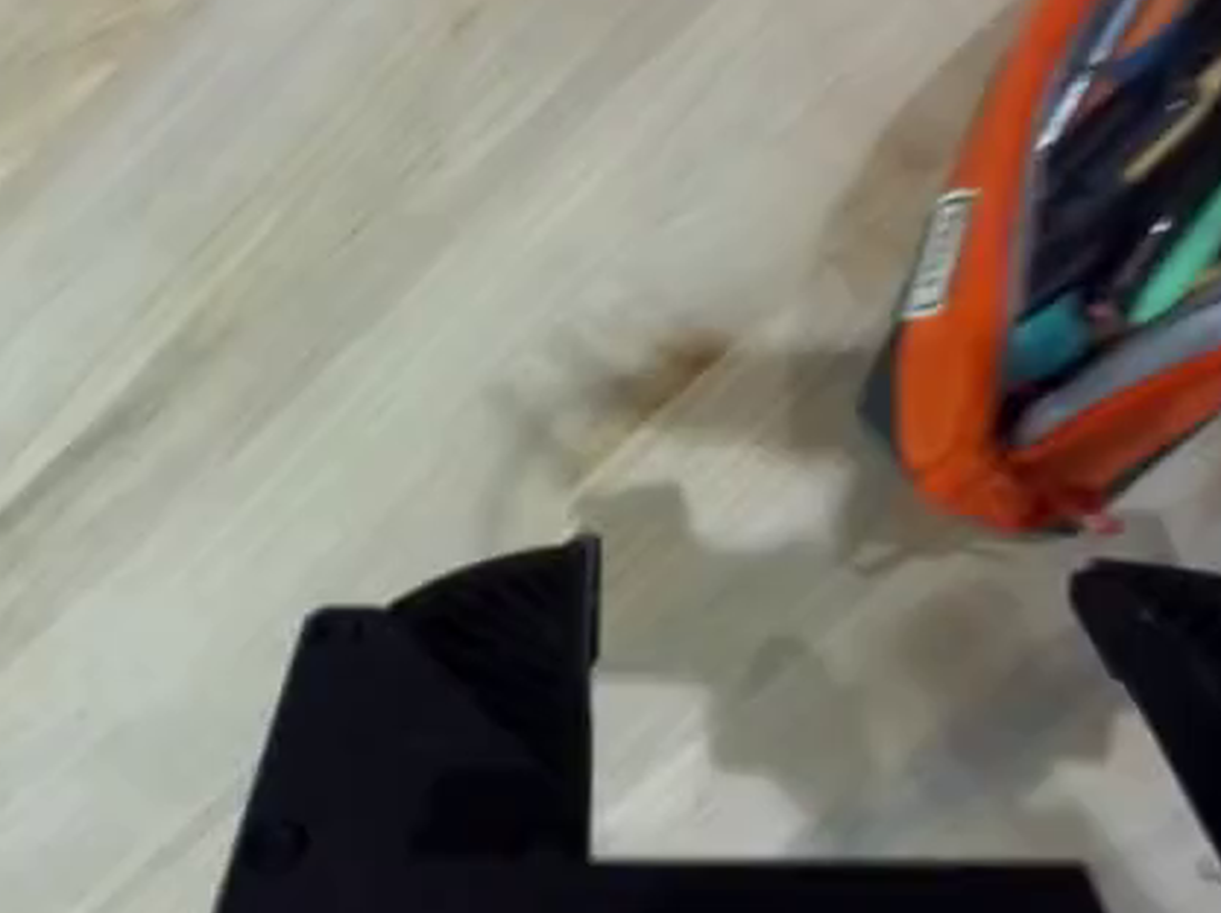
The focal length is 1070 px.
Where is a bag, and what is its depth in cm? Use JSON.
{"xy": [1014, 455], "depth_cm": 26.9}
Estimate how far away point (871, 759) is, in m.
0.35
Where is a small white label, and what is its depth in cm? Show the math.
Position in the image: (944, 244)
Endpoints: (920, 316), (961, 191)
Size in pixels = sqrt((961 - 920)^2 + (316 - 191)^2) = 132 px
Real size ≈ 3.5 cm
Distance from the camera = focal length * real size / size in pixels = 1070 * 3.5 / 132 = 28.4 cm
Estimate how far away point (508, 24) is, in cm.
36.6
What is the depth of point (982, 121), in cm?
27.6
